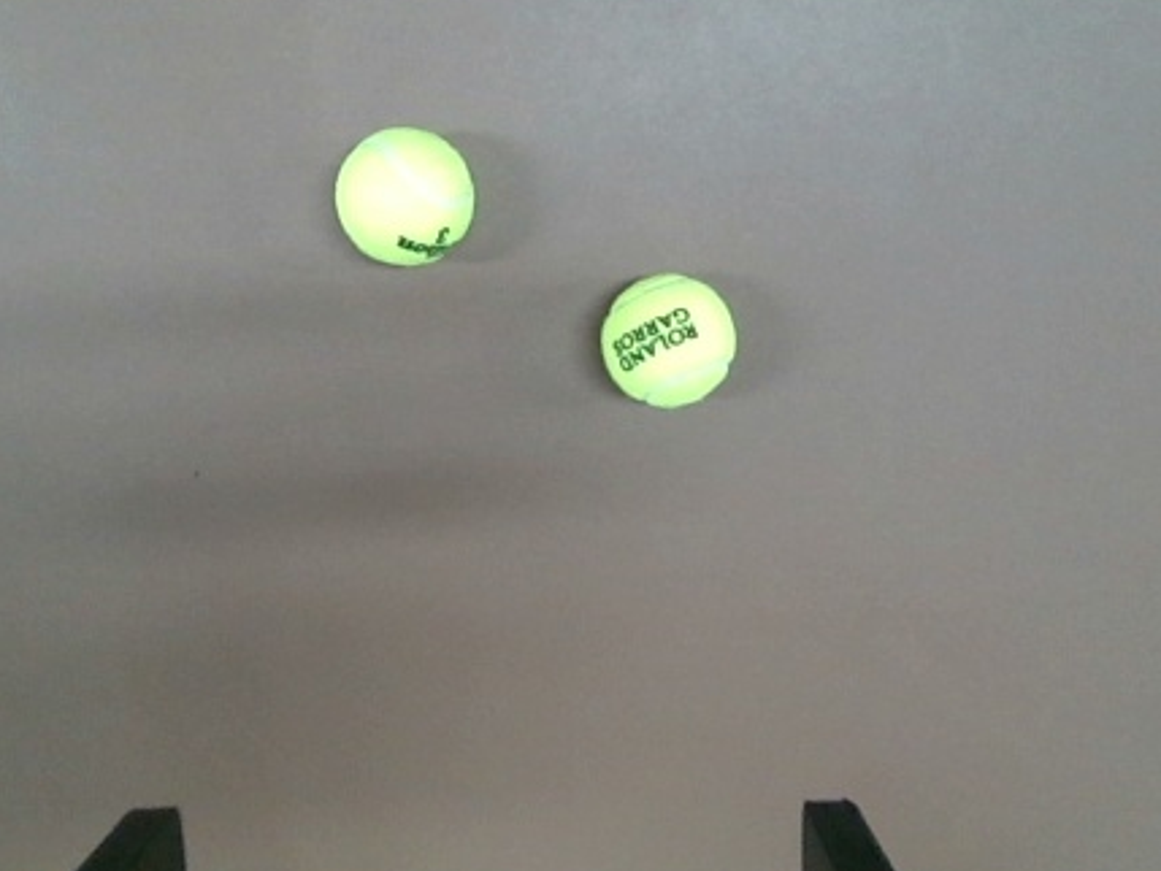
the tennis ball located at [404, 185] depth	0.50 m
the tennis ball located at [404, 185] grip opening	0.07 m
